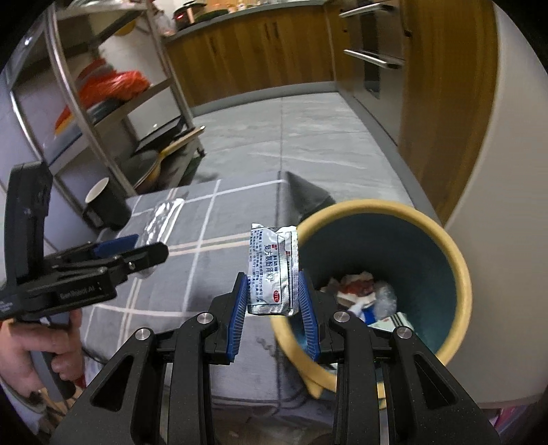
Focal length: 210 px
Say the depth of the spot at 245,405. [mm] Depth: 176 mm.
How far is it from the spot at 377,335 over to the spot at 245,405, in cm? Close to 21.0 cm.
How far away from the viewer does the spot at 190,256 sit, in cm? Somewhere near 32.8 cm.
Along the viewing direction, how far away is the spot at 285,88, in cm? Depth: 136.6 cm.
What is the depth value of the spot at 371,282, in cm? Close to 37.1 cm.
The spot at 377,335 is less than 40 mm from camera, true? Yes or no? No.
